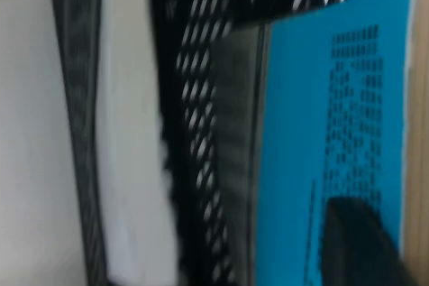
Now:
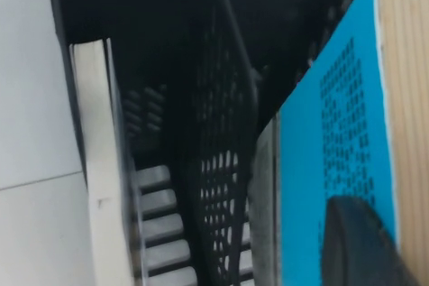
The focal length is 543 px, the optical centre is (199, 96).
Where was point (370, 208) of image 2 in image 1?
on the gripper
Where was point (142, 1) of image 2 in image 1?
out of view
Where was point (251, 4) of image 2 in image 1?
out of view
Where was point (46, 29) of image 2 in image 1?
out of view
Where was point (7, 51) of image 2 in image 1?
out of view
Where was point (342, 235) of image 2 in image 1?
on the gripper
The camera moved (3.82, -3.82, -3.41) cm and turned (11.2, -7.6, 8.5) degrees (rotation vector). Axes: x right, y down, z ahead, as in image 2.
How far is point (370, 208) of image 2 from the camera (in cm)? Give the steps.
Match in image 1: it moves with the camera, so can't triangulate
Estimated depth ~ 10.4 cm
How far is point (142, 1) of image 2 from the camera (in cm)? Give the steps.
Match in image 1: out of view, so can't triangulate
Estimated depth ~ 28.7 cm
